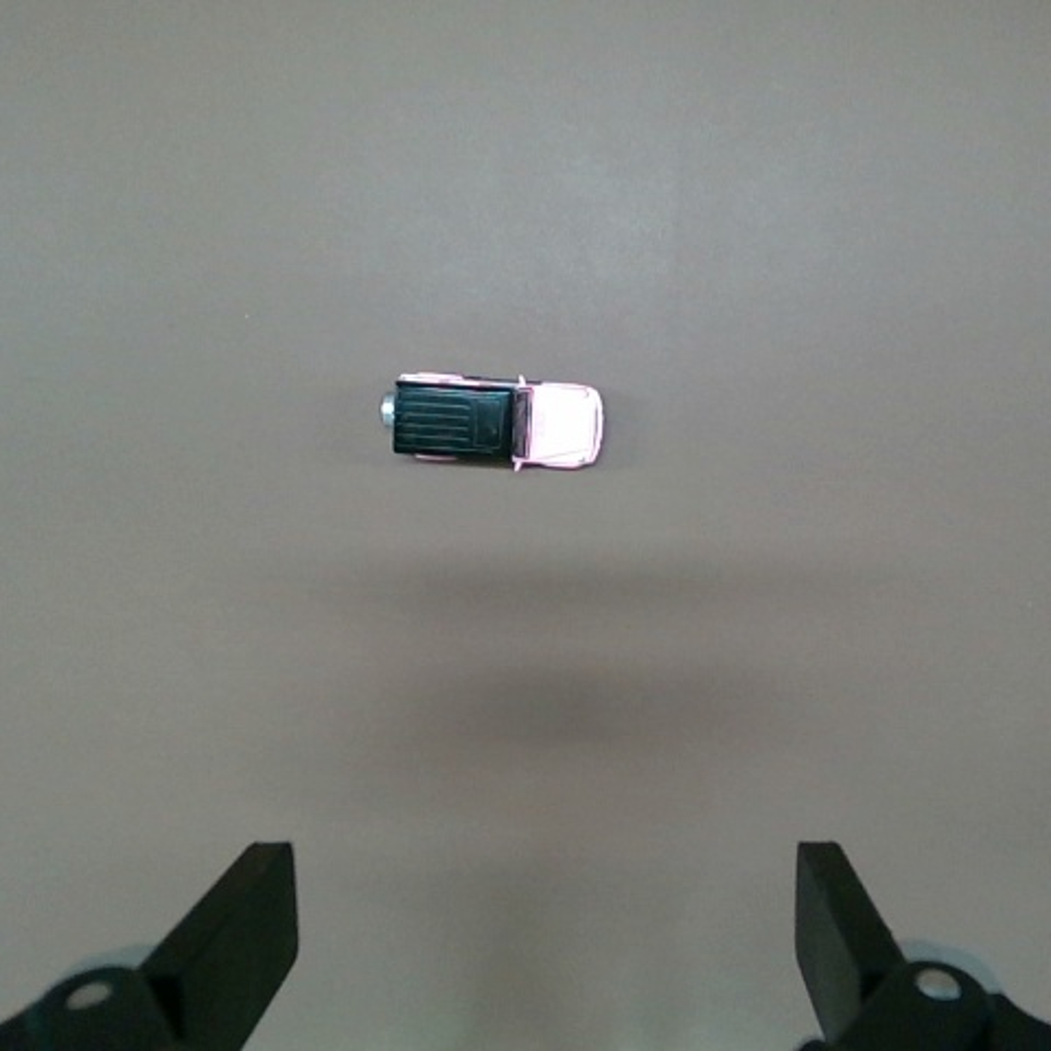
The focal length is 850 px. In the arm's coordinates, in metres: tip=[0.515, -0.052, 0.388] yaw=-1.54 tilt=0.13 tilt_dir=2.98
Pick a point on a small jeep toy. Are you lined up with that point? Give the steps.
Small jeep toy: at (495, 421)
Going straight down, the gripper lands at: (601, 498)
Error right in the picture ≈ -0.059 m
Error up in the picture ≈ 0.054 m
Picture right, in the arm's axes = (cos(yaw), sin(yaw)) = (cos(-1.54), sin(-1.54)) = (0.031, -1.000)
Picture up, in the arm's axes = (-sin(yaw), cos(yaw)) = (1.000, 0.031)
Move = error right * picture right + error up * picture up = -0.059 * (0.031, -1.000) + 0.054 * (1.000, 0.031) = (0.052, 0.061) m
New position = tip + move = (0.515, -0.052) + (0.052, 0.061) = (0.567, 0.009) m
Distance to move = sqrt(0.052^2 + 0.061^2) = 0.080 m
Lined up (within 0.02 m)? 0.080 >= 0.02, so no
